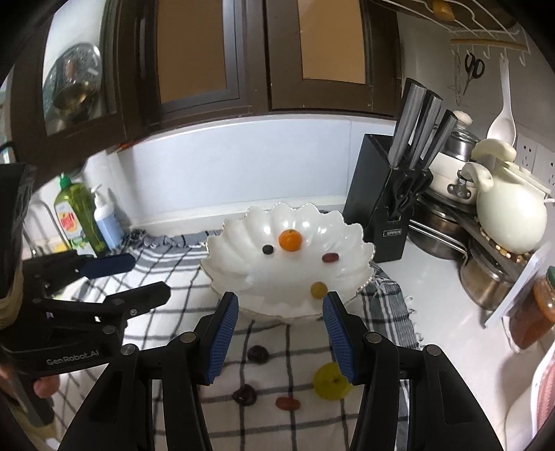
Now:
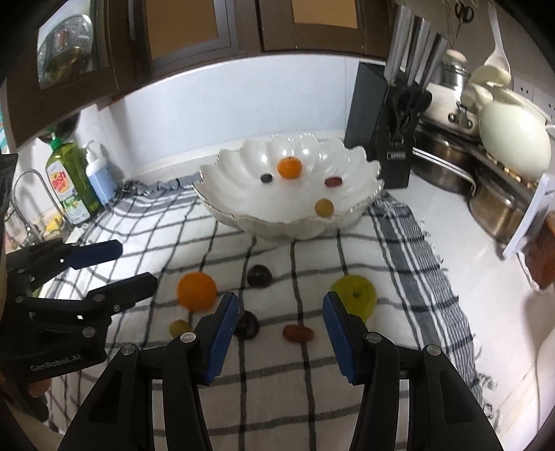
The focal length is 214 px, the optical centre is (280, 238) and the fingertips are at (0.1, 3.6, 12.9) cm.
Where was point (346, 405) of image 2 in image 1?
out of view
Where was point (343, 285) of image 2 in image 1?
[327, 372]
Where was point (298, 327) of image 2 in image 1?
[288, 398]
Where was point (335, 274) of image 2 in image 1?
[324, 353]
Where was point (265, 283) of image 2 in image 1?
[262, 360]
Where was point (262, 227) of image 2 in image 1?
[262, 315]
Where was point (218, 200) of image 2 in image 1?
[222, 274]
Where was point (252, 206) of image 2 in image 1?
[253, 282]
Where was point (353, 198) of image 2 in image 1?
[346, 280]
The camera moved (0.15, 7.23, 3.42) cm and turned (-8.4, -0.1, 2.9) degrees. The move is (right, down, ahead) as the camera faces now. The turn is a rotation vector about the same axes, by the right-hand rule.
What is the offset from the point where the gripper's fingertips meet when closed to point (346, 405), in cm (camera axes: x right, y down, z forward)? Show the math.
Match in image 1: out of view, so can't triangulate
Depth by eye ≈ 13.6 cm
Right of the camera ≈ 5.7 cm
Down from the camera ≈ 14.3 cm
Offset = (right, down, depth) - fingertips = (5.7, 14.3, 13.6) - (0.1, 3.6, 12.9) = (5.6, 10.7, 0.7) cm
Would closing now pinch that exact spot? no
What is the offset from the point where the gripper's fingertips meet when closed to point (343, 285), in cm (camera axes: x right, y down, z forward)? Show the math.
Match in image 1: (327, 372)
Lens distortion: too large to triangulate
Depth by eye ≈ 18.4 cm
Right of the camera ≈ 5.7 cm
Down from the camera ≈ 4.2 cm
Offset = (right, down, depth) - fingertips = (5.7, 4.2, 18.4) - (0.1, 3.6, 12.9) = (5.6, 0.6, 5.5) cm
Would closing now pinch that exact spot? no
